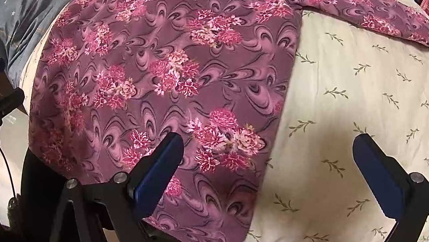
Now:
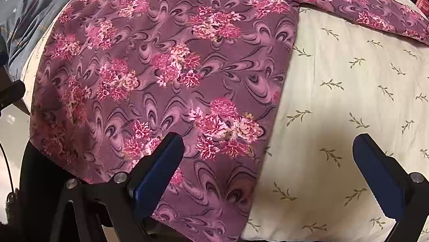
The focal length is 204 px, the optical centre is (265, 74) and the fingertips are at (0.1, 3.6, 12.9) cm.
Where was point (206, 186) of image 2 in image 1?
[206, 199]
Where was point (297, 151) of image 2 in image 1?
[299, 163]
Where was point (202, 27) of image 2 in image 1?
[200, 32]
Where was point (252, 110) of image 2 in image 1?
[253, 122]
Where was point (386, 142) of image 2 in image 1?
[390, 151]
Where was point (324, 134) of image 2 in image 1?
[327, 144]
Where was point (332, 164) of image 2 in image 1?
[335, 176]
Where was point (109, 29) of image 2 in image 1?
[106, 34]
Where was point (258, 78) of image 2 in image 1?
[259, 88]
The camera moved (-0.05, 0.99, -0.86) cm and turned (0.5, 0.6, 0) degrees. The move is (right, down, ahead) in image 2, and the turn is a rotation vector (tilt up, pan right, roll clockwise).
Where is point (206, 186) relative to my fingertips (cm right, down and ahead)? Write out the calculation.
Same point in image 1: (206, 199)
Lens distortion: too large to triangulate
Estimated depth ≈ 15.2 cm
Right of the camera ≈ -5.1 cm
Down from the camera ≈ 9.8 cm
From the fingertips = (right, down, depth) − fingertips = (-5.1, 9.8, 15.2) − (0.1, 3.6, 12.9) = (-5.2, 6.2, 2.3) cm
Between the fingers? no
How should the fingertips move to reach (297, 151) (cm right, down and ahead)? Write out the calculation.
Same point in image 1: (299, 163)
Lens distortion: too large to triangulate
Estimated depth ≈ 17.8 cm
Right of the camera ≈ 3.0 cm
Down from the camera ≈ 7.2 cm
From the fingertips = (right, down, depth) − fingertips = (3.0, 7.2, 17.8) − (0.1, 3.6, 12.9) = (2.9, 3.6, 4.9) cm
Between the fingers? no
